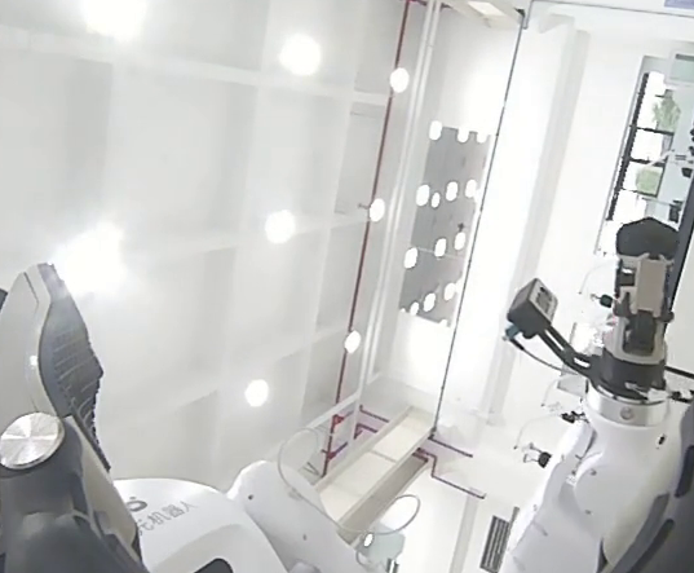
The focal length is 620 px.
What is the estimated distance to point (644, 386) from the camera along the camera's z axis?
0.547m

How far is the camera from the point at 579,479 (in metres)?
0.620

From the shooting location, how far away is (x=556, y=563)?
0.647 m

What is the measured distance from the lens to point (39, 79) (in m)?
5.059

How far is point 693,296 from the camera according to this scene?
0.948 metres
